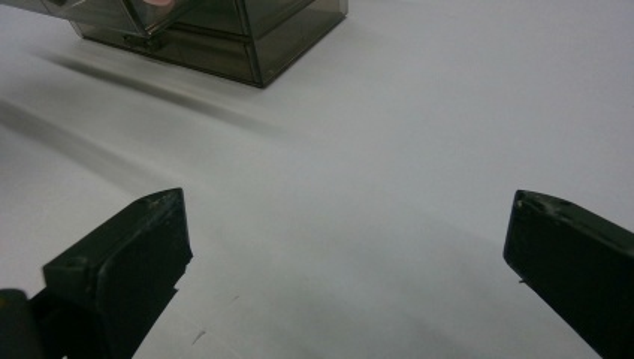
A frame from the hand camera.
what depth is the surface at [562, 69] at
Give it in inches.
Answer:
8.5
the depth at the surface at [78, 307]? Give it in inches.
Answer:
2.1
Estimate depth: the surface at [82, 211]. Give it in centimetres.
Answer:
17.1
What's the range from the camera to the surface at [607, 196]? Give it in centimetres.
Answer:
14.8
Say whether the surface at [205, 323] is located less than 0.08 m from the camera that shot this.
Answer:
No
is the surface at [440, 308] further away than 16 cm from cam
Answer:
No
